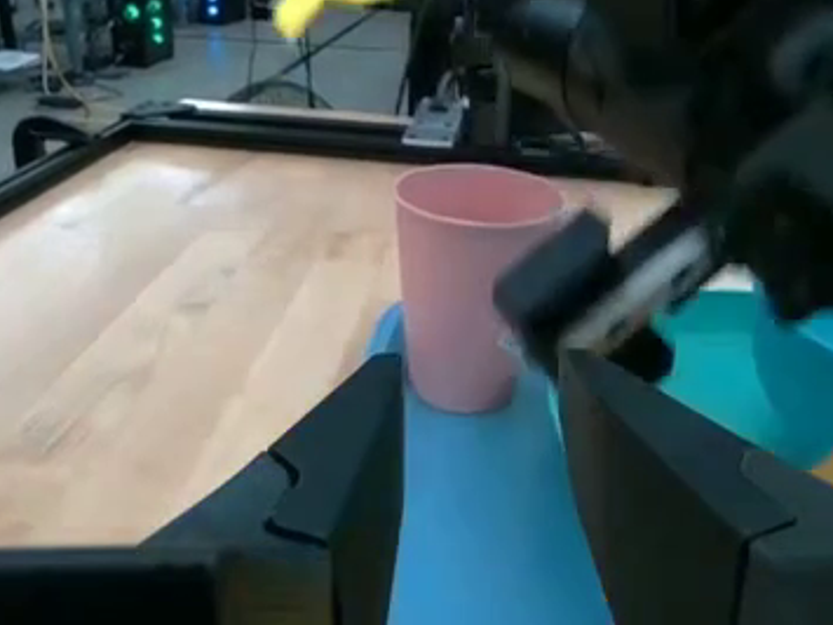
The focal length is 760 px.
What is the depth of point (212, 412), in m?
0.39
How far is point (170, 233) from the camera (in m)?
0.59
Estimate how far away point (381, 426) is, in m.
0.08
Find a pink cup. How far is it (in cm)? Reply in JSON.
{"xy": [468, 283], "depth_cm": 35.0}
